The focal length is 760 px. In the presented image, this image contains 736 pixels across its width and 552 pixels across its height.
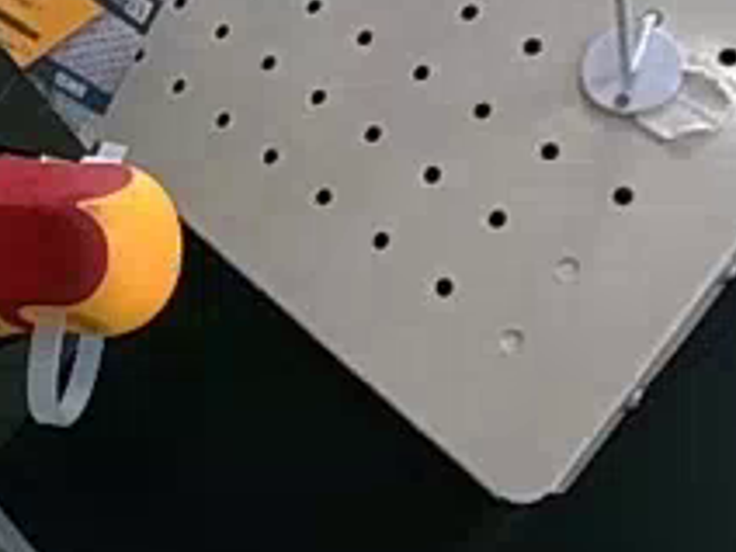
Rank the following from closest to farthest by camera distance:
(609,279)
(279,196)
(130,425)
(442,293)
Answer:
(609,279)
(442,293)
(279,196)
(130,425)

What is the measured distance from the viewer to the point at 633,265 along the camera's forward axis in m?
0.235

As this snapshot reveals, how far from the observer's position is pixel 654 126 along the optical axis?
24.2 centimetres

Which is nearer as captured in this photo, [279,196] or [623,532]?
[623,532]

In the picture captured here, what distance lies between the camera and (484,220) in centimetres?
25.8

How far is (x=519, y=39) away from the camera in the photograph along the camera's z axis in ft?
0.881

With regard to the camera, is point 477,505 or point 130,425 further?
point 130,425

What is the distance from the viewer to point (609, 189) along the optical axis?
0.799ft

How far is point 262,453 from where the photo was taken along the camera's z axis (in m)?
0.293

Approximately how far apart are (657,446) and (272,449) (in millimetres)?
139

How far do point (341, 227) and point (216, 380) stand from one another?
0.083 m

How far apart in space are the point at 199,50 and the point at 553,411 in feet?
0.690

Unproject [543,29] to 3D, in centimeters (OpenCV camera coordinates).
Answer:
(6.3, -8.9, 26.6)

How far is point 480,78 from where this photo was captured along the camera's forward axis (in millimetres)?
271

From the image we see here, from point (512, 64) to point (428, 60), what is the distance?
0.032m

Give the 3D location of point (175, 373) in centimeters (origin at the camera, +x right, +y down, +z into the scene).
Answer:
(-7.8, 3.9, 31.3)

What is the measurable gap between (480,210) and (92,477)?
0.193 metres

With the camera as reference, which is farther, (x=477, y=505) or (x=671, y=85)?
(x=477, y=505)

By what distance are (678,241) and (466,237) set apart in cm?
6.9

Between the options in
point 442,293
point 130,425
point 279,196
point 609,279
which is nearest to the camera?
point 609,279

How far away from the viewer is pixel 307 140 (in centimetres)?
29.2

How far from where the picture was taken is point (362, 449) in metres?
0.280

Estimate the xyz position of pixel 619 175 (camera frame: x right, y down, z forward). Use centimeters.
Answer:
(8.3, -3.3, 24.3)
